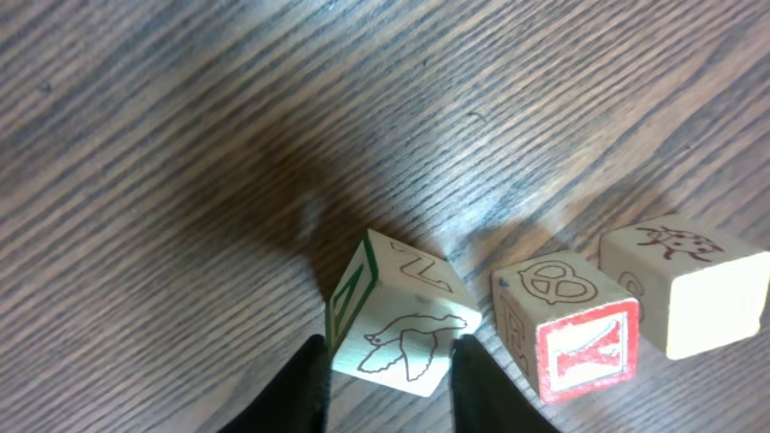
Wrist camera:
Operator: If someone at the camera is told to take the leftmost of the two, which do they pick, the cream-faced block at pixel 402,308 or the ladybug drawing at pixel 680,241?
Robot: the cream-faced block
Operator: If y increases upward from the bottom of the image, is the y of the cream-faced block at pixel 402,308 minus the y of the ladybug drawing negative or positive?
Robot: negative
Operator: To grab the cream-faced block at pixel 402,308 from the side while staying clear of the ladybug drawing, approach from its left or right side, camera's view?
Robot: left
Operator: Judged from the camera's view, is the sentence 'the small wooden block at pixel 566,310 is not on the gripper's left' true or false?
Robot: true
